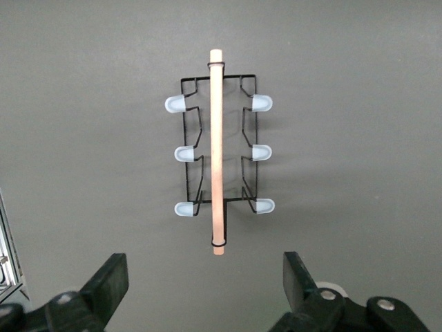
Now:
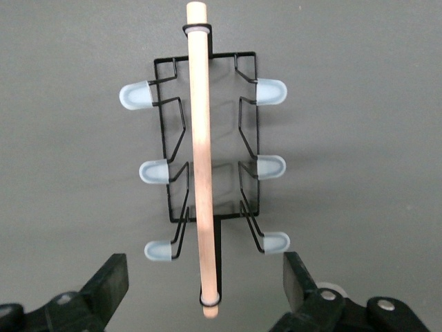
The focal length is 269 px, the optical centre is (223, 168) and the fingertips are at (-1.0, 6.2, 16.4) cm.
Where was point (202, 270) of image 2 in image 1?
[214, 221]
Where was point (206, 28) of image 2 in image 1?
[222, 64]
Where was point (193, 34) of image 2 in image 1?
[213, 68]
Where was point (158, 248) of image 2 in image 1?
[184, 207]
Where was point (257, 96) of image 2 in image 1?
[252, 105]
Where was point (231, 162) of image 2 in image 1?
[235, 157]
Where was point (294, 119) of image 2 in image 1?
[284, 124]
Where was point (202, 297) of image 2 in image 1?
[213, 241]
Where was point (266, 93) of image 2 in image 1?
[258, 104]
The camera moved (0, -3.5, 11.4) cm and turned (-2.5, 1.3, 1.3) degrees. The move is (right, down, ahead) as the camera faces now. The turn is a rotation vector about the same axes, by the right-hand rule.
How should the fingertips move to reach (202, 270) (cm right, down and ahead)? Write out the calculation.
Match in image 1: (214, 221)
Lens distortion: small
Without the rotation = (214, 221) rotated by (2.5, -1.3, -1.3) degrees = (209, 209)
Shift in y = 209 − 270 = -61 px
Pixels from centre = 209 − 168 = 41 px
Depth = (focal length × move down − pixels from centre × move ahead) ÷ shift = (269 × (-3.5) − 41 × 11.4) ÷ (-61) = (-941.5 − 467.4) ÷ (-61) = -1408.9 ÷ (-61) = 23.1 cm
Right of the camera = (x − centre x) × depth ÷ focal length = (202 − 223) × 23.1 ÷ 269 = -1.8 cm
Down from the camera = (y − centre y) × depth ÷ focal length = (270 − 168) × 23.1 ÷ 269 = 8.8 cm
Offset = (right, down, depth) − fingertips = (-1.8, 8.8, 23.1) − (-1.0, 6.2, 16.4) = (-0.8, 2.6, 6.7) cm
If I closed now, would that point be between the fingertips? no
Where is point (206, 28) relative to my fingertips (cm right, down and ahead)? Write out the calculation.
Match in image 1: (222, 64)
Lens distortion: small
Without the rotation = (222, 64) rotated by (2.5, -1.3, -1.3) degrees = (213, 50)
Shift in y = 50 − 28 = 22 px
Pixels from centre = 50 − 168 = -118 px
Depth = (focal length × move down − pixels from centre × move ahead) ÷ shift = (269 × (-3.5) − (-118) × 11.4) ÷ 22 = (-941.5 − (-1345.2)) ÷ 22 = 403.7 ÷ 22 = 18.3 cm
Right of the camera ≈ -1.1 cm
Down from the camera ≈ -9.7 cm
Offset = (right, down, depth) − fingertips = (-1.1, -9.7, 18.3) − (-1.0, 6.2, 16.4) = (-0.1, -15.9, 1.9) cm
If I closed now, would that point be between the fingertips? no
